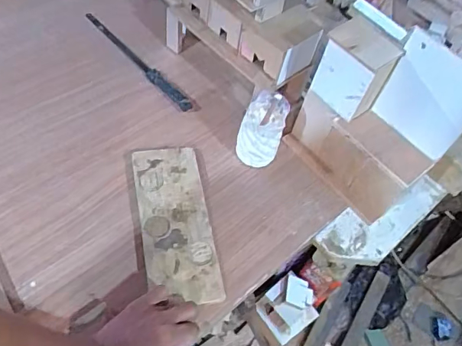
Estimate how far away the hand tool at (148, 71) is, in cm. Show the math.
Edges: (86, 13), (191, 109)
Actual span parallel to the image plane ≈ 25.4 cm
Span in pixels = √((191 − 86)² + (109 − 13)²) = 142 px
Focal length ≈ 460 px
Distance from the camera = focal length × actual span ÷ span in pixels = 460 × 25.4 ÷ 142 = 82.3 cm
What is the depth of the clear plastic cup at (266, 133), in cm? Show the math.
Edges: (273, 91), (251, 167)
Actual span parallel to the image plane ≈ 12.0 cm
Span in pixels = √((273 − 251)² + (167 − 91)²) = 79 px
Distance from the camera = focal length × actual span ÷ span in pixels = 460 × 12.0 ÷ 79 = 69.9 cm
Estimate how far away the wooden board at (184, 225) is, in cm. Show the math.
Edges: (161, 148), (189, 301)
Actual span parallel to the image plane ≈ 21.4 cm
Span in pixels = √((189 − 161)² + (301 − 148)²) = 156 px
Distance from the camera = focal length × actual span ÷ span in pixels = 460 × 21.4 ÷ 156 = 63.1 cm
